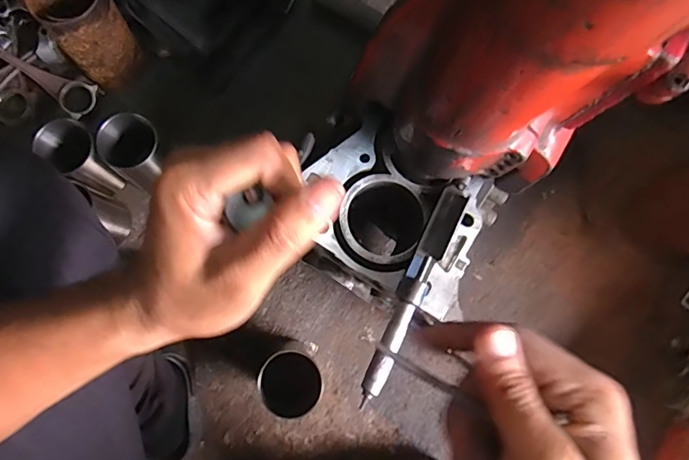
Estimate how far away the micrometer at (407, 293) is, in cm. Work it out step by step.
Endpoints: (461, 182), (361, 402)
True span ≈ 21.9 cm
Span in pixels = sqrt((461 - 361)^2 + (402 - 182)^2) = 242 px
Focal length ≈ 480 px
Distance = focal length * true span / span in pixels = 480 * 21.9 / 242 = 43.4 cm
